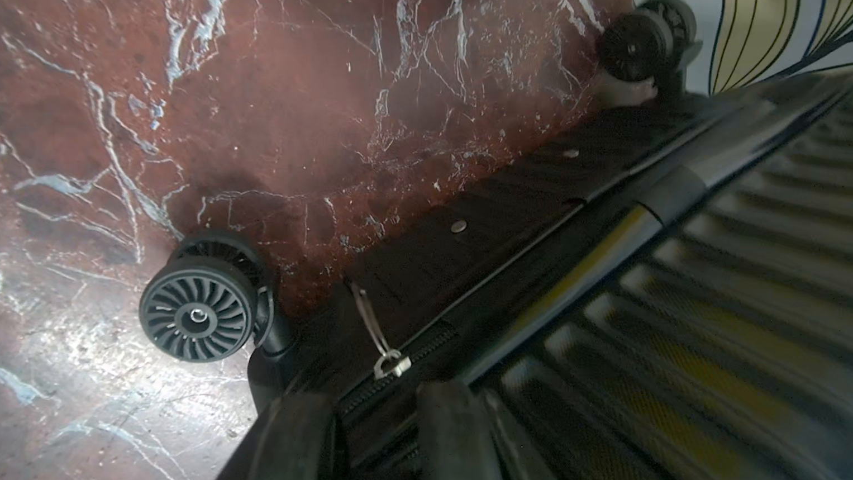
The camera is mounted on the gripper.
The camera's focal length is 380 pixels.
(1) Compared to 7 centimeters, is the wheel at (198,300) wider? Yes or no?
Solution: no
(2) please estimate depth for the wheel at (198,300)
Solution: 172 millimeters
